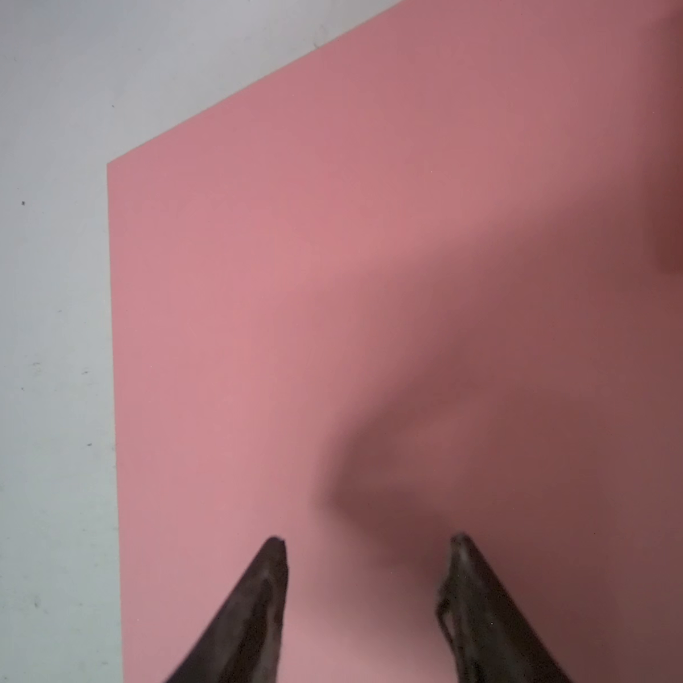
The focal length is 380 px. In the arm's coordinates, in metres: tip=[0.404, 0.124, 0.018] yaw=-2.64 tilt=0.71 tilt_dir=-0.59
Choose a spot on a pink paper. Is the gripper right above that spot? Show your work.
Pink paper: pixel (434, 333)
Going straight down, the gripper lands at: (394, 545)
Offset right in the image ≈ 0.012 m
Offset up in the image ≈ 0.054 m
Image right, in the arm's axes = (cos(yaw), sin(yaw)) = (cos(-2.64), sin(-2.64)) = (-0.877, -0.481)
Image up, in the arm's axes = (-sin(yaw), cos(yaw)) = (0.481, -0.877)
Move = offset right · image right + offset up · image up = 0.012 · (-0.877, -0.481) + 0.054 · (0.481, -0.877) = (0.015, -0.053) m
Goal = tip + move = (0.404, 0.124) + (0.015, -0.053) = (0.419, 0.071) m
Length of the move = √(0.015² + (-0.053)²) = 0.055 m
Lined up (within 0.02 m)? 0.055 ≥ 0.02, so no
